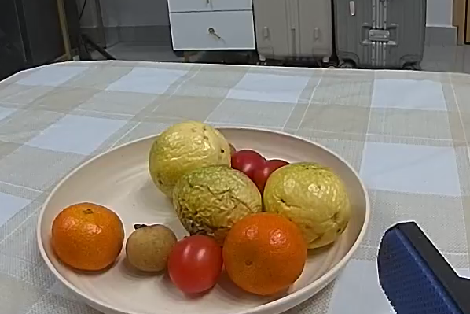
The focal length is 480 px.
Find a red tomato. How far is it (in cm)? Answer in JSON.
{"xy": [194, 265], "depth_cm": 24.5}
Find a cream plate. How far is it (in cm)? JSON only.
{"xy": [115, 180], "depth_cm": 36.0}
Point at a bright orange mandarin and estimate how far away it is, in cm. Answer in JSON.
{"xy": [264, 251], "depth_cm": 23.4}
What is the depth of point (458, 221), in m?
0.28
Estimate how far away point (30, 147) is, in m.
0.45
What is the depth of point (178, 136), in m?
0.33
